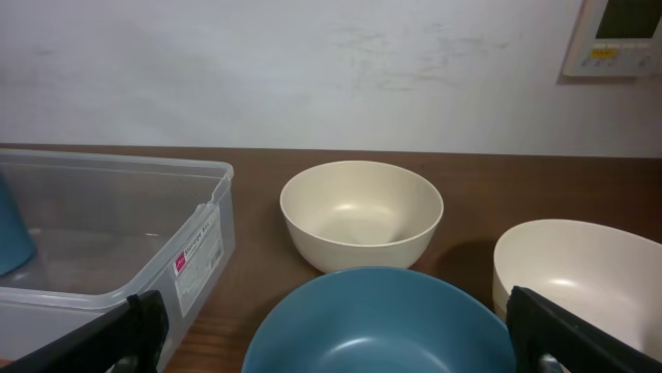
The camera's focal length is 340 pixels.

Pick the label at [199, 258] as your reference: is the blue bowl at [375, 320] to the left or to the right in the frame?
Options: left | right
right
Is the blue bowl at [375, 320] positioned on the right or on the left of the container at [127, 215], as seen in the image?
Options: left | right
right
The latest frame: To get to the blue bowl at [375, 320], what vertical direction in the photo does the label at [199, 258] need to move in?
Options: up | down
down
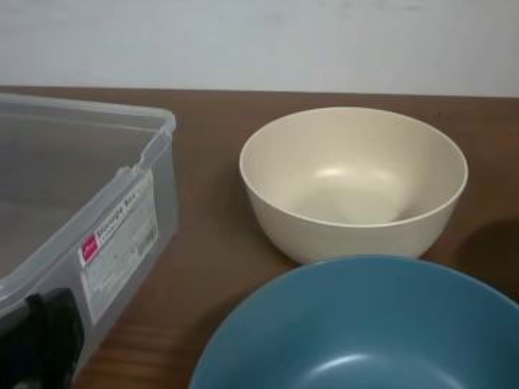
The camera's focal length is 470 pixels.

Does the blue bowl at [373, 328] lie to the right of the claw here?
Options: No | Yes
Yes
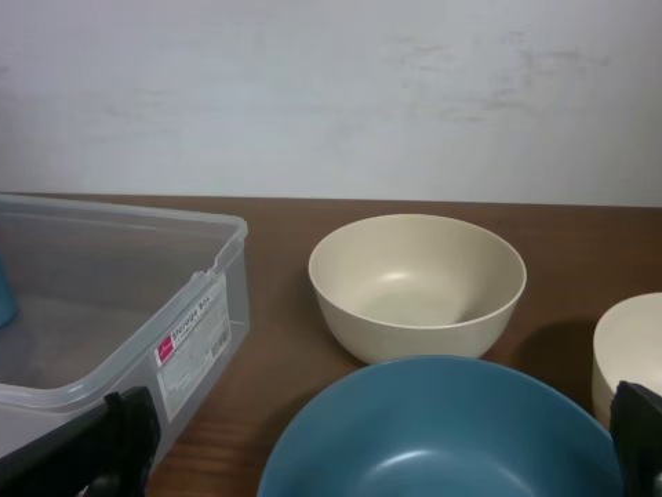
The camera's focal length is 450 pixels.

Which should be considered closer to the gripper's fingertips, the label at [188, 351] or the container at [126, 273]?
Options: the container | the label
the label
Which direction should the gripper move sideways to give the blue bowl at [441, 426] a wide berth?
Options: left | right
left
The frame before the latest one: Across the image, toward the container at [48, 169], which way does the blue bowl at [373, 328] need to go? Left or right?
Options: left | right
left
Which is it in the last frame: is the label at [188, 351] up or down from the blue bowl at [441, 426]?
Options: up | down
up
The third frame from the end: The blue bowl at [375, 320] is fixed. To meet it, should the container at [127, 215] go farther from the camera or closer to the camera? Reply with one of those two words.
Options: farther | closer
closer
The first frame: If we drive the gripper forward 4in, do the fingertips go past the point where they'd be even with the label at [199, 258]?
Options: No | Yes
No
